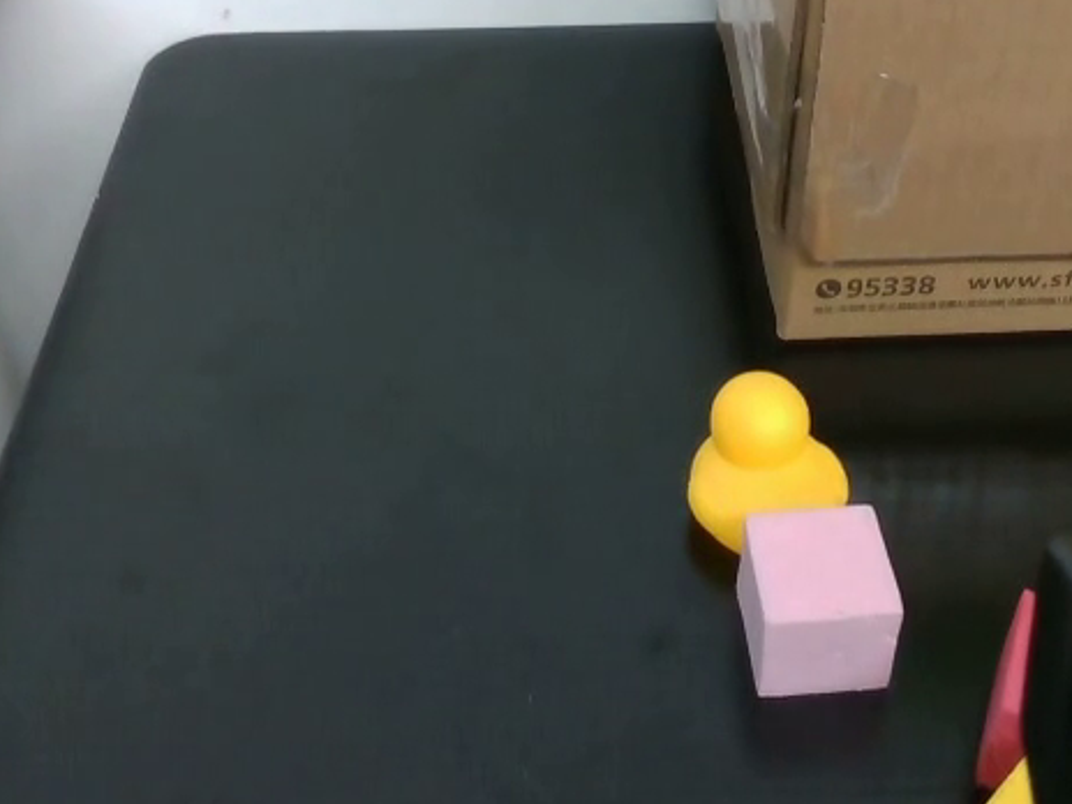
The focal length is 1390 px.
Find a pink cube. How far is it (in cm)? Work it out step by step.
Position in the image: (816, 581)
Endpoints: (812, 512), (827, 691)
Apparent size = sqrt((827 - 812)^2 + (691 - 512)^2) = 180 px
Real size: about 4.8 cm
Distance from the camera = focal length * real size / apparent size = 1390 * 4.8 / 180 = 37.1 cm
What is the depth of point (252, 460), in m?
0.445
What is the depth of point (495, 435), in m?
0.454
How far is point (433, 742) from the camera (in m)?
0.370
